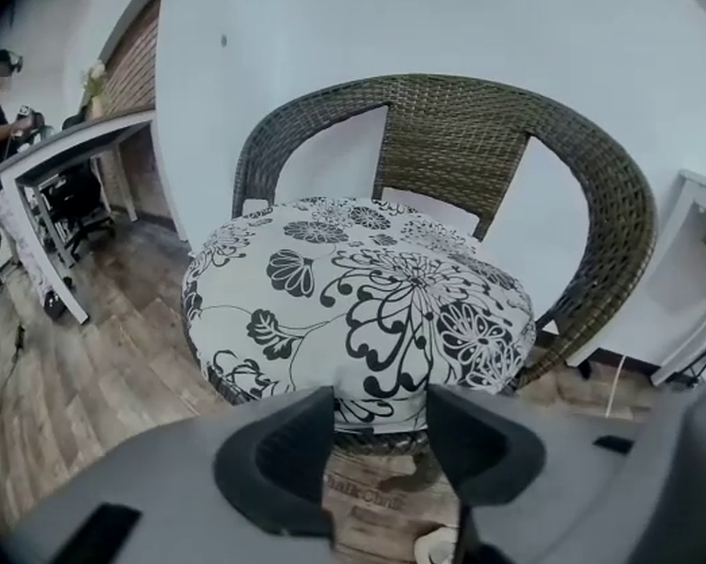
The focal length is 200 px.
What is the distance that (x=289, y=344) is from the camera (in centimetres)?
12.1

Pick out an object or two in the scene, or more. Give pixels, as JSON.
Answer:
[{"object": "cushion", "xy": [363, 290]}]

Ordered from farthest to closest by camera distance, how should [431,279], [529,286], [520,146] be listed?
[529,286] > [520,146] > [431,279]

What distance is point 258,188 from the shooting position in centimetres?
31.6

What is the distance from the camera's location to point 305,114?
0.324 meters

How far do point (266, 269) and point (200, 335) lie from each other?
6.8 cm

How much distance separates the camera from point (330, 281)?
5.59 inches

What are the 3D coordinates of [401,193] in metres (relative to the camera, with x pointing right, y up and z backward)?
(0.100, 0.189, -0.404)

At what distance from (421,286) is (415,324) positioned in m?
0.032

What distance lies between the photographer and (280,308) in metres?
0.132

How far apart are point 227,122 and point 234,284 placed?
1.612 ft

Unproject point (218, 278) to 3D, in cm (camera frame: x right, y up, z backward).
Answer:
(-10.5, 0.3, -14.5)

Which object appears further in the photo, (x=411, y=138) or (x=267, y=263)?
(x=411, y=138)

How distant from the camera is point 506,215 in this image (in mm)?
403

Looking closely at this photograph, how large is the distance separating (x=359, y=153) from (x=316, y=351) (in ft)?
1.439

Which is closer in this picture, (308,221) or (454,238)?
(308,221)

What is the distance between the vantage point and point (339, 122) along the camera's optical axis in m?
0.355

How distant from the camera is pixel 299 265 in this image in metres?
0.152
